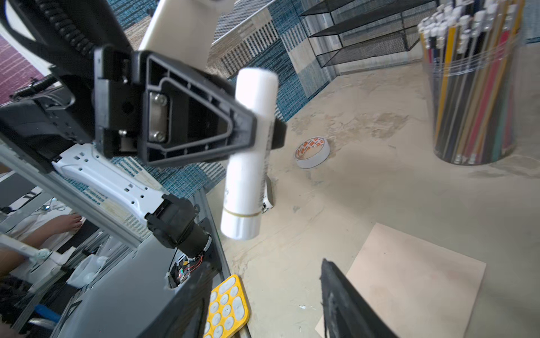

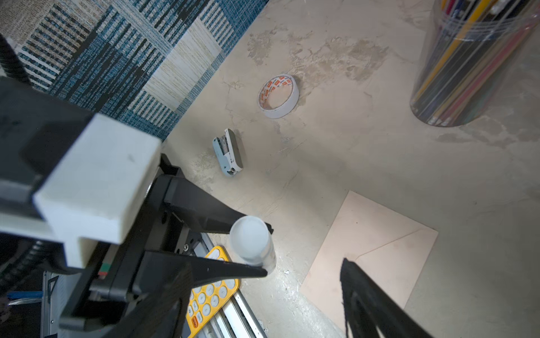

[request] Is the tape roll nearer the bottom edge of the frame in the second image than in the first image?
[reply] no
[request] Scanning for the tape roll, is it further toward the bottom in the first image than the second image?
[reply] yes
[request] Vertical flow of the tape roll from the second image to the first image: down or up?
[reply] down
